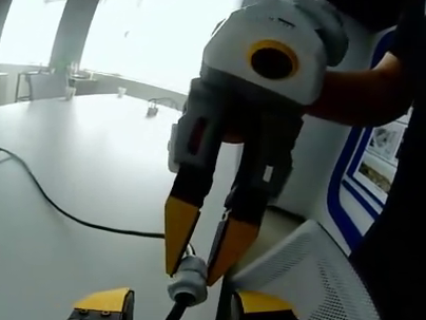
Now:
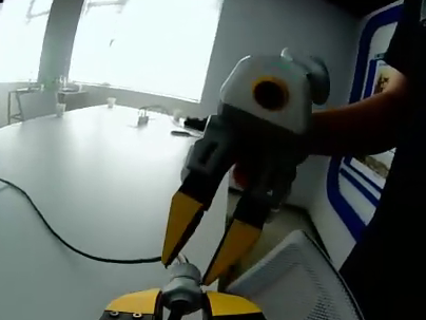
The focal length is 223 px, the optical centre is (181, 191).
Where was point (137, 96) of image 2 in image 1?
[148, 89]
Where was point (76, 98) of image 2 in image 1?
[86, 85]
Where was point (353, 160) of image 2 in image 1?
[356, 172]
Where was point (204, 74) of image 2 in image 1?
hidden
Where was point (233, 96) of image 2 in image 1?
moved
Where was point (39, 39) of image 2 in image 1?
[54, 24]
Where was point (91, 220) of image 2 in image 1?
[93, 196]
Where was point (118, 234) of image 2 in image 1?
[120, 213]
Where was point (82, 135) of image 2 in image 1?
[90, 118]
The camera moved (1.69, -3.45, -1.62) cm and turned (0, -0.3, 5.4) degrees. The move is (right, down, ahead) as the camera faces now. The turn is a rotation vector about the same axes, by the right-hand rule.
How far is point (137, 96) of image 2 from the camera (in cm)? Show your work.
Same point in image 1: (148, 89)
Lens distortion: too large to triangulate
Estimated depth ~ 246.0 cm
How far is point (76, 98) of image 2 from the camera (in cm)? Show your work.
Same point in image 1: (86, 85)
Lens distortion: too large to triangulate
Estimated depth ~ 247.7 cm
